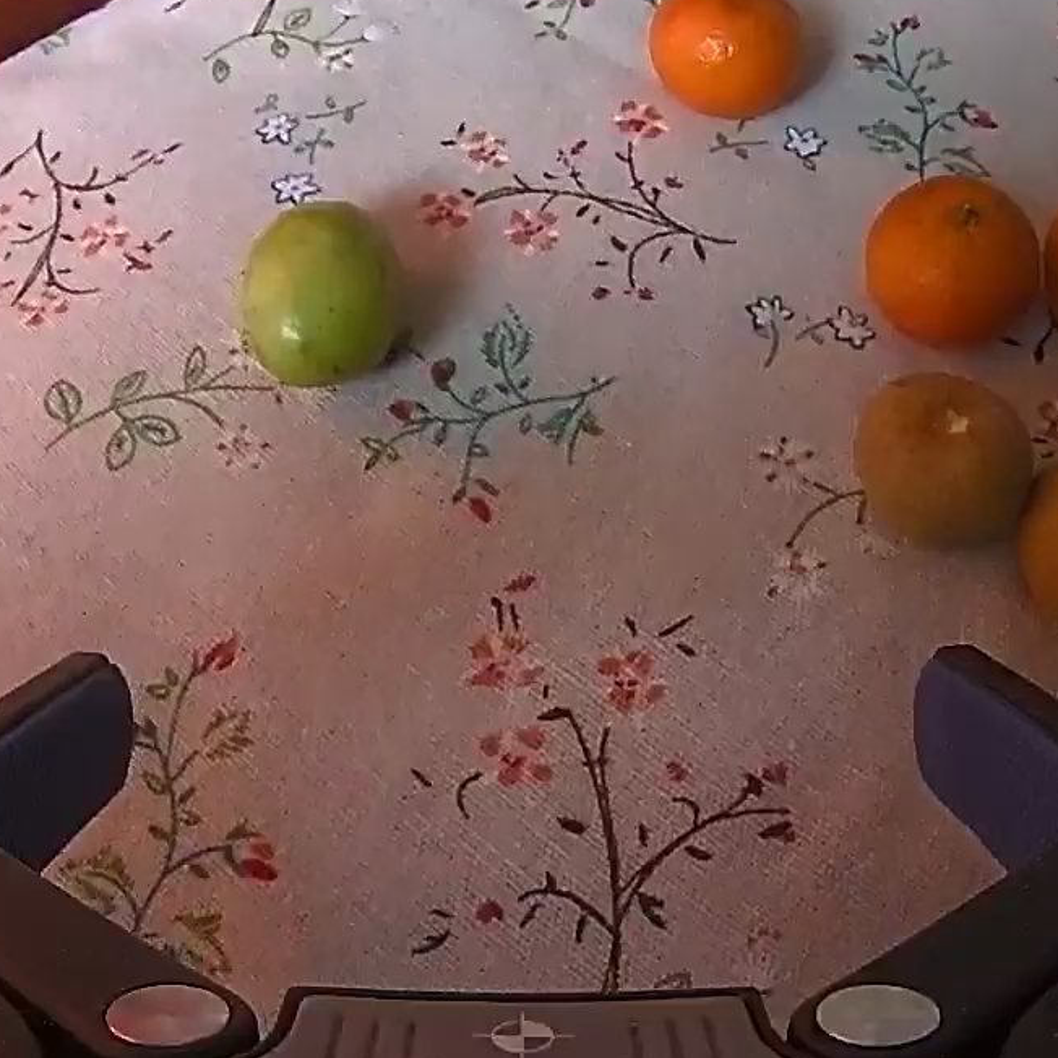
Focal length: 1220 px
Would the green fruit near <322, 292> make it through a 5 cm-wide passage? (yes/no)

yes

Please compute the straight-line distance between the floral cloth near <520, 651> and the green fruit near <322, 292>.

7 cm

